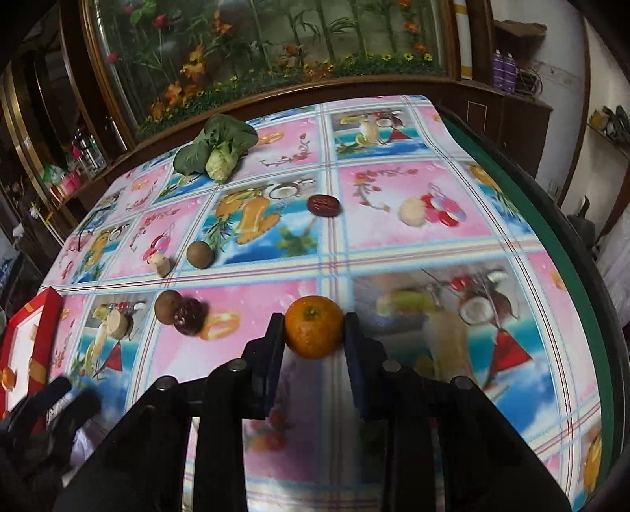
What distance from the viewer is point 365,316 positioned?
0.448ft

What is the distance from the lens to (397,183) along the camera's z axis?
0.713 ft

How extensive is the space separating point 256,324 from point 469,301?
13.5 cm

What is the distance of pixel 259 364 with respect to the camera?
0.080 m

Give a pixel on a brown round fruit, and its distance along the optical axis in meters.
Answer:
(168, 307), 0.143 meters

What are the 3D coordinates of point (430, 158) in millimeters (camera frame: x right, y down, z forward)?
(138, -118, 243)

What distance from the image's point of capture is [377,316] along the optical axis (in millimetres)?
135

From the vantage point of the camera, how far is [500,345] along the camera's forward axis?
4.02 inches

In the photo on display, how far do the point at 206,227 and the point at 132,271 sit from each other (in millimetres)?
100

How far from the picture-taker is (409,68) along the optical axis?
0.787 meters

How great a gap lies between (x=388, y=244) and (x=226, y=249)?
13.2cm

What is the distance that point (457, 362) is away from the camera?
0.345 ft

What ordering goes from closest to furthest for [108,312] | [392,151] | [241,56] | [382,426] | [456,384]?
[456,384] → [382,426] → [108,312] → [392,151] → [241,56]

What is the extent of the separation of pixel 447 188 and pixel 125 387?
32.9cm

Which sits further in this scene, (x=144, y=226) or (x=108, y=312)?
(x=144, y=226)

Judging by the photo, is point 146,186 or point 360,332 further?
point 146,186

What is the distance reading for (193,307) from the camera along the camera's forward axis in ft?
0.481

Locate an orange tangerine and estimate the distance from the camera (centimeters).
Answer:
[314,335], 10.4 centimeters

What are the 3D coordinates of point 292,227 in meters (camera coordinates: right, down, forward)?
(-0.017, -0.026, 0.201)

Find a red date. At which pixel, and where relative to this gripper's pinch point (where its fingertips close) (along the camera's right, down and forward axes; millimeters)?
[190, 316], offset (-81, 1, 13)
